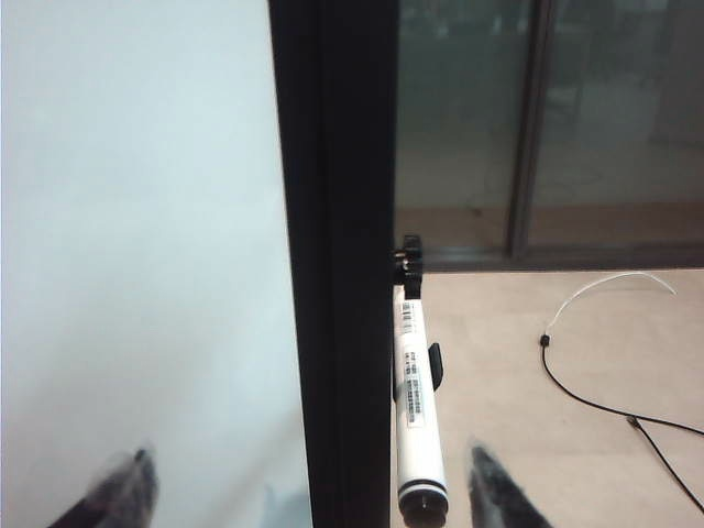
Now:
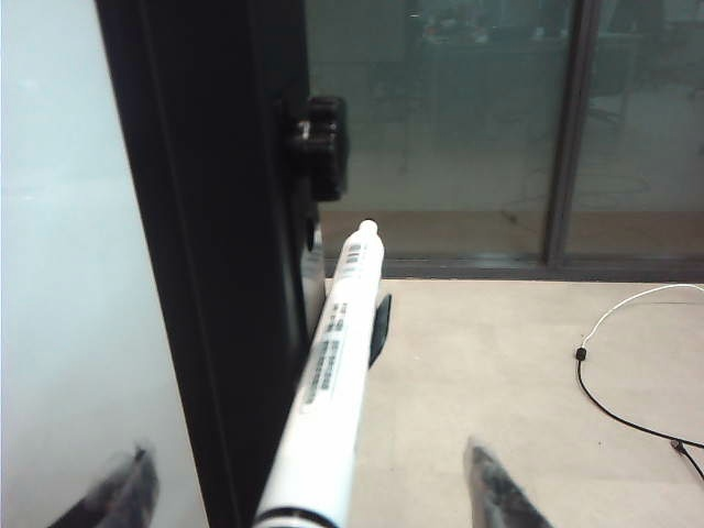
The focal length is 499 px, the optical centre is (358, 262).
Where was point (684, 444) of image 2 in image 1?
[639, 420]
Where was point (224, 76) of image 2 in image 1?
[371, 249]
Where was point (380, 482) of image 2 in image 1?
hidden
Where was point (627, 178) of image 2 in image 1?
[582, 174]
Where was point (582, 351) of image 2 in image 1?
[545, 338]
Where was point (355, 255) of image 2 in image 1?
[408, 313]
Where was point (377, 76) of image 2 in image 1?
hidden
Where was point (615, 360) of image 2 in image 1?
[575, 344]
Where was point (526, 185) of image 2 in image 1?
[490, 182]
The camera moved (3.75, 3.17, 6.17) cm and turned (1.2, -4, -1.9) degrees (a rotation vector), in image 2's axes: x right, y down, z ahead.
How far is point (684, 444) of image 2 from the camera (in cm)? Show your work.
Same point in image 1: (639, 420)
Lens distortion: small
Corrected for the turn = (639, 420) rotated by (-1.2, 4, 1.9) degrees = (683, 449)
Parallax in y = 449 − 444 = 5 px, too small to triangulate
Depth by eye ≈ 123.1 cm
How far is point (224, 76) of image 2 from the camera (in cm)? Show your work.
Same point in image 1: (371, 249)
Lens distortion: small
Corrected for the turn = (371, 249) rotated by (-1.2, 4, 1.9) degrees = (406, 260)
Parallax in y = 260 − 76 = 184 px
Pixels from centre = 260 − 262 = -2 px
Depth = (focal length × move down − pixels from centre × move ahead) / parallax = (499 × 3.17 − (-2) × 6.17) / 184 = (1581.83 − (-12.34)) / 184 = 1594.17 / 184 = 8.7 cm
